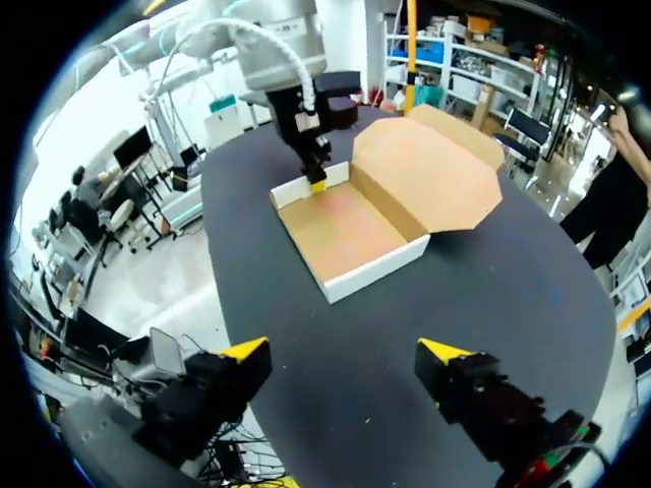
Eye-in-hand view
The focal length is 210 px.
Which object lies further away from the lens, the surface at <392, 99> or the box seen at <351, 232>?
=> surface at <392, 99>
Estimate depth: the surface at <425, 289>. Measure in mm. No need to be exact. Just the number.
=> 249
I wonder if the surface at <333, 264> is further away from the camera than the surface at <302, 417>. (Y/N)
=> Y.
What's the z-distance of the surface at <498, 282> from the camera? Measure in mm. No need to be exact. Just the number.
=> 247
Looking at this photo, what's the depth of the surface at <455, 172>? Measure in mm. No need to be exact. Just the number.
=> 246
